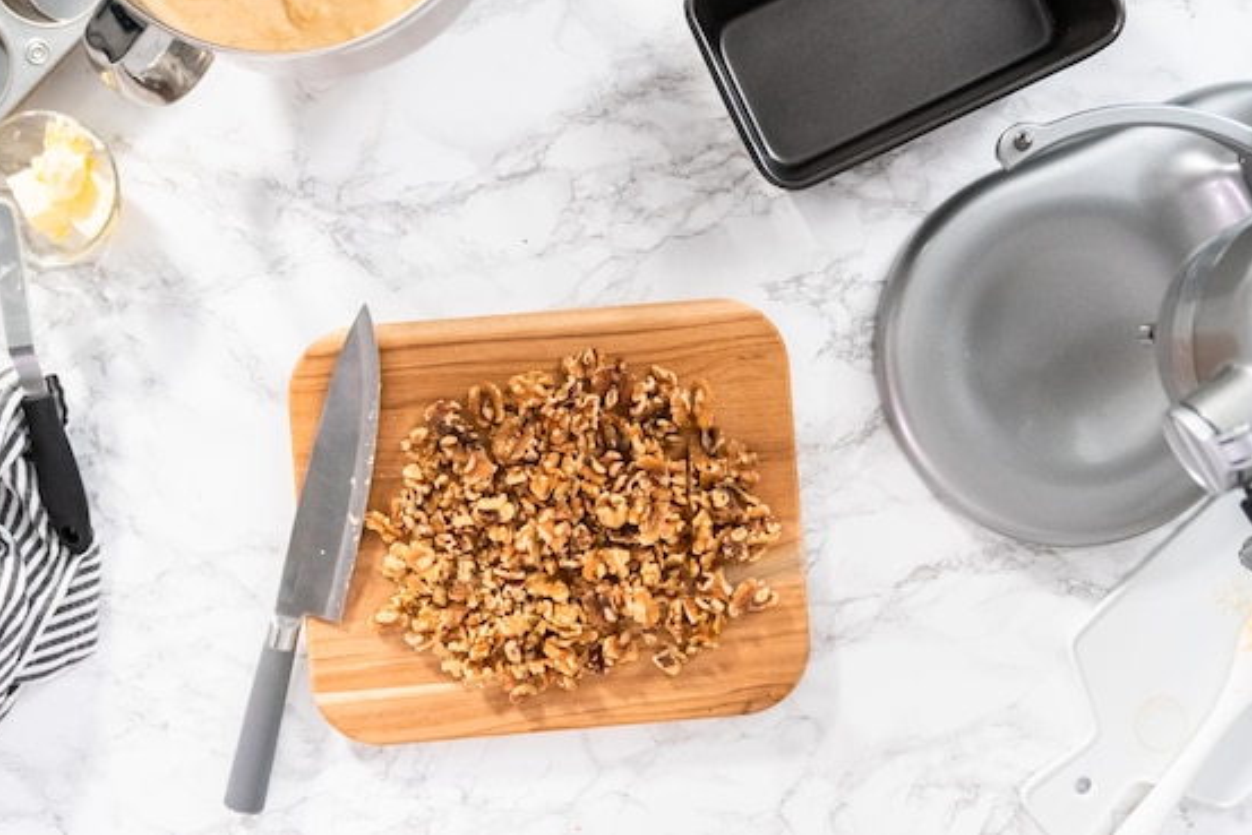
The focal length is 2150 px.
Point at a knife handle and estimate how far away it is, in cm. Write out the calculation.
Position in the image: (261, 727)
Endpoints: (241, 811), (275, 627)
Apparent span = sqrt((275 - 241)**2 + (811 - 627)**2) = 187 px
True span ~ 11.7 cm
Distance from the camera = focal length * true span / apparent span = 2150 * 11.7 / 187 = 134.5 cm
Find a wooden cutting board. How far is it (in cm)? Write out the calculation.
Position in the image: (499, 351)
Endpoints: (313, 664), (789, 392)
Apparent span = sqrt((789 - 313)**2 + (664 - 392)**2) = 548 px
True span ~ 34.8 cm
Distance from the camera = focal length * true span / apparent span = 2150 * 34.8 / 548 = 136.5 cm
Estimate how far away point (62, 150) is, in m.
1.35
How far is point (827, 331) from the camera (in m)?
1.42
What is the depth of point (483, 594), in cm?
134.8
